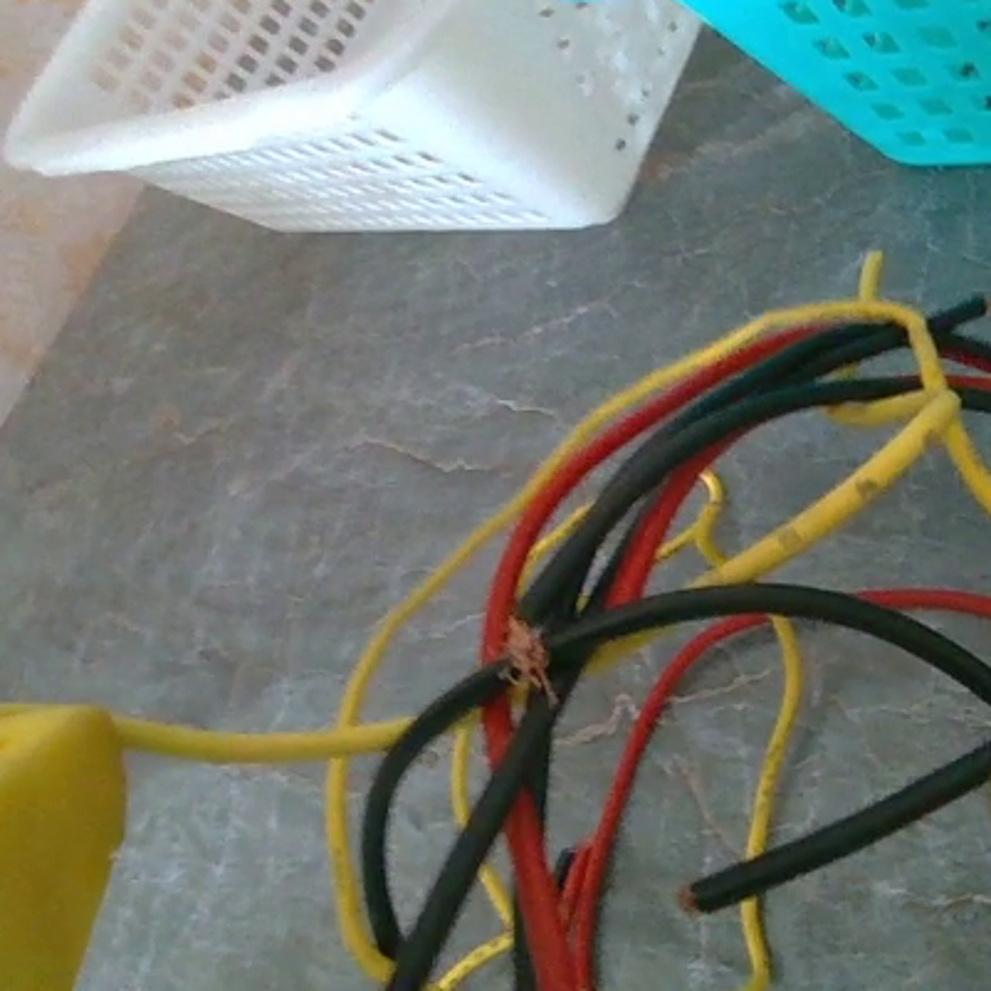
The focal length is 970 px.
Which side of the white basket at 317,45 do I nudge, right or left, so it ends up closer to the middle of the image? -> left
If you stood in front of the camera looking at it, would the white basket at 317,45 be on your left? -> no
